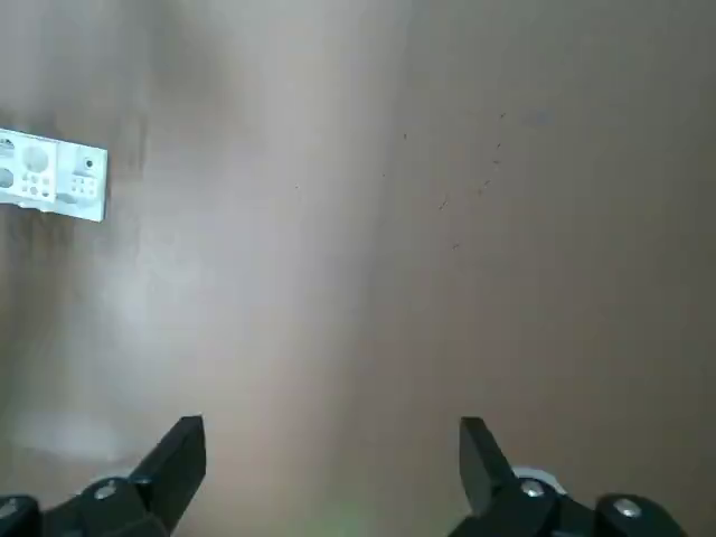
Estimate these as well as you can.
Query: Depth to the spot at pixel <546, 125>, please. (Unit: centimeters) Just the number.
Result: 54.0
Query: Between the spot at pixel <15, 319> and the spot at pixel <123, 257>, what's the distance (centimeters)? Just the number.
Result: 20.6
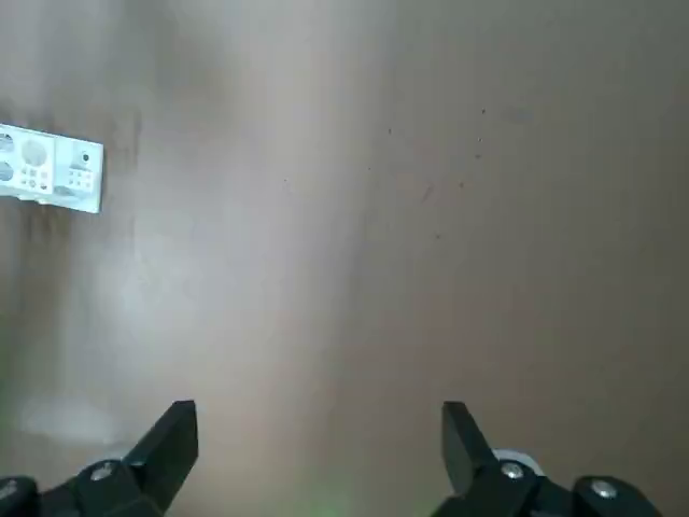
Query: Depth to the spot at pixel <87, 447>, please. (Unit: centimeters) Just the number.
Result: 68.4
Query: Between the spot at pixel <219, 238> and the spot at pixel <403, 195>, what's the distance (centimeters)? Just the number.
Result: 26.9
